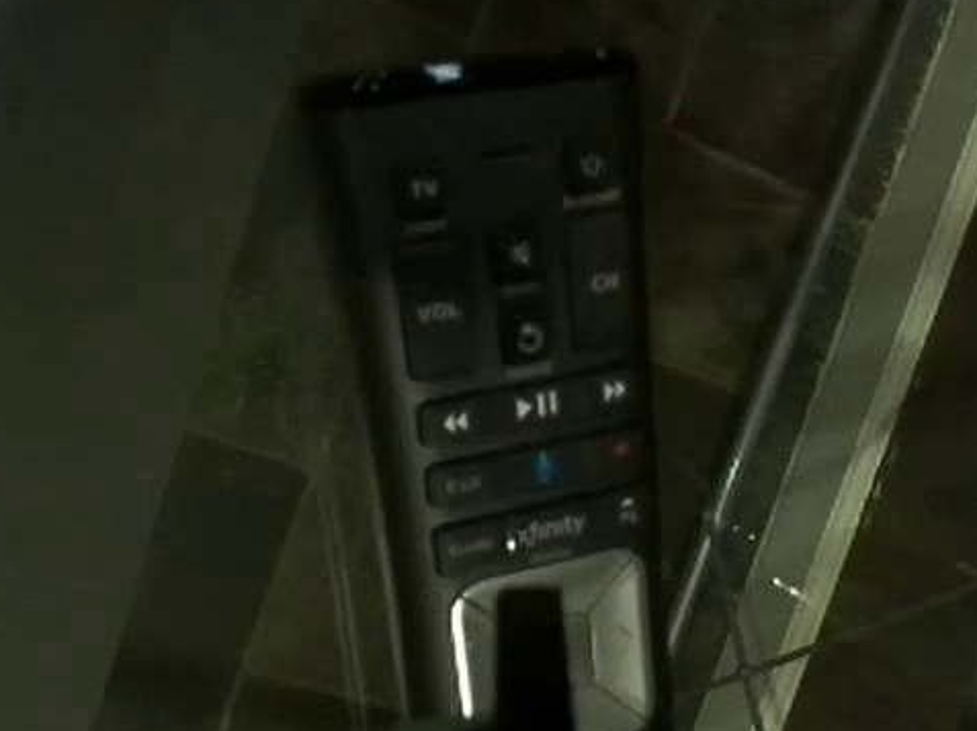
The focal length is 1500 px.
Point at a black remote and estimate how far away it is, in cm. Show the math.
Location: (484, 160)
Opposite edges: (379, 471), (649, 454)
Span in pixels = sqrt((649 - 379)^2 + (471 - 454)^2) = 271 px
Physical span: about 4.3 cm
Depth = focal length * physical span / span in pixels = 1500 * 4.3 / 271 = 23.8 cm
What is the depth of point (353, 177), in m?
0.213
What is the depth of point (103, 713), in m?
0.255
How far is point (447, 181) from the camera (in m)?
0.217
